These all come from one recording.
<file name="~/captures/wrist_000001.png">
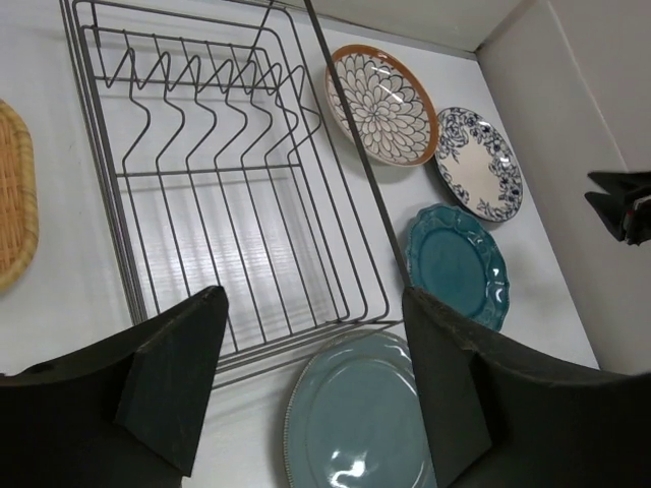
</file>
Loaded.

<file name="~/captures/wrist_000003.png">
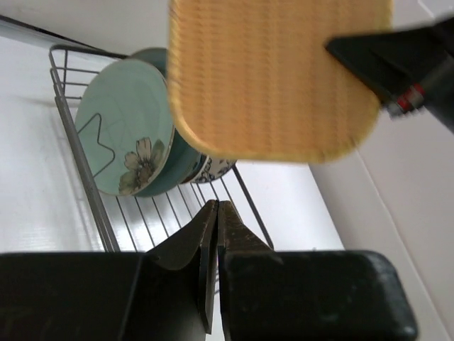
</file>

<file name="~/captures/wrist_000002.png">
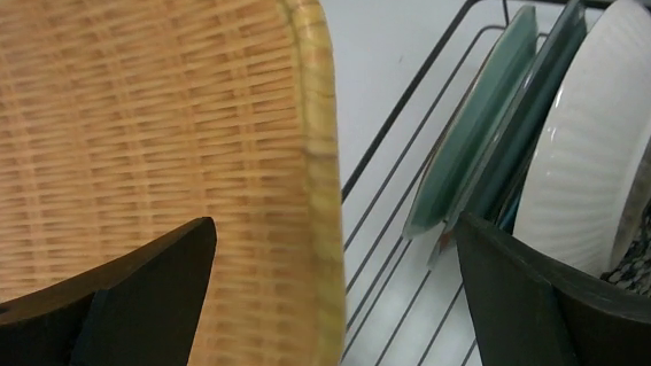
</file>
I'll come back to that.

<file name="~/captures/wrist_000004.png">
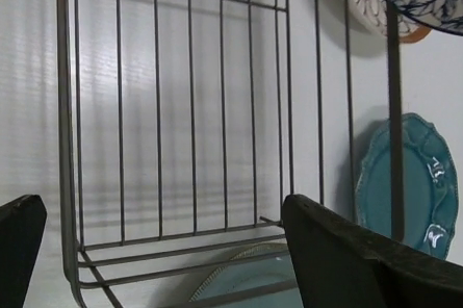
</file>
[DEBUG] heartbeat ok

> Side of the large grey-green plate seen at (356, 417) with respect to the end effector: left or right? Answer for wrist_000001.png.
Should be right.
